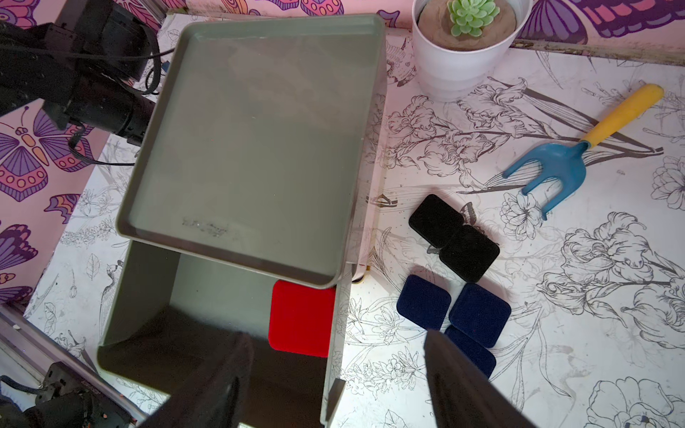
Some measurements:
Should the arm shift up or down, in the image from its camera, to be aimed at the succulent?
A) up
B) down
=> A
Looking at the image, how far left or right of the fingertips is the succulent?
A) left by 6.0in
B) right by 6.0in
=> B
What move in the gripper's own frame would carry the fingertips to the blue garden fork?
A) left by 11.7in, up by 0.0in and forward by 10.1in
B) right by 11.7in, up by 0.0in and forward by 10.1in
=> B
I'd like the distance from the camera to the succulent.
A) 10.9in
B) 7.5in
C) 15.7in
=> A
